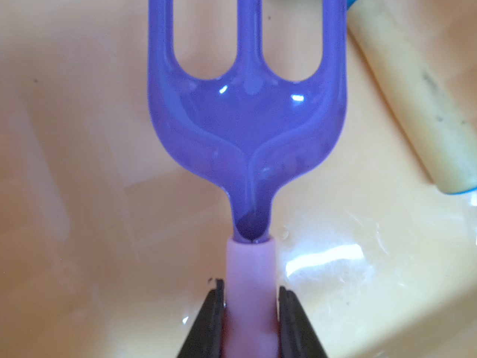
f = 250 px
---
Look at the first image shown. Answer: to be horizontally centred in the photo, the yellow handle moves left.
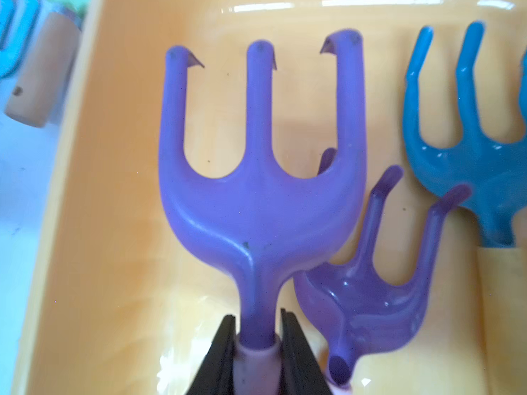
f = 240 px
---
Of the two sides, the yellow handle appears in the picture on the left.
